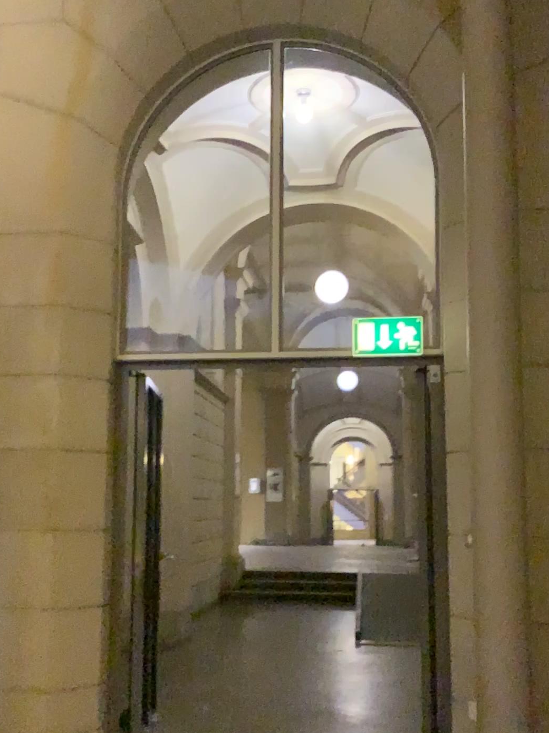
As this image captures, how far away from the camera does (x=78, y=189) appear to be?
15.0 ft

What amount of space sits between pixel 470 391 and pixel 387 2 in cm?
221

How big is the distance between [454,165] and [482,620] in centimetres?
222

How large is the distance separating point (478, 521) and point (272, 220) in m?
2.11

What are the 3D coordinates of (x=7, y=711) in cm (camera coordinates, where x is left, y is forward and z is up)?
(131, 404, -169)

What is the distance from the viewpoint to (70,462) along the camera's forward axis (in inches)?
171

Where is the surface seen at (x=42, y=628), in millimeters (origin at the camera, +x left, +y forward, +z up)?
(1165, 4169, -1317)

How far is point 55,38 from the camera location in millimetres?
4668

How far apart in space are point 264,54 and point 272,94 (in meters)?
0.24

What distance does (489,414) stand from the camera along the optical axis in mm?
3402

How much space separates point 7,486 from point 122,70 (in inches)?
91.1

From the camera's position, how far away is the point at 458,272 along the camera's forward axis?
413 cm

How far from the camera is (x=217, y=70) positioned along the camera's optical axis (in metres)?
4.83

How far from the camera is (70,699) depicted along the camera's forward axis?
415 cm

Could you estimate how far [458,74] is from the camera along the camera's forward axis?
12.7ft

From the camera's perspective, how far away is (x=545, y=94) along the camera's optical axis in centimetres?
416

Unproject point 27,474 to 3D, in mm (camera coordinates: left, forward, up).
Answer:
(1267, 4278, -551)
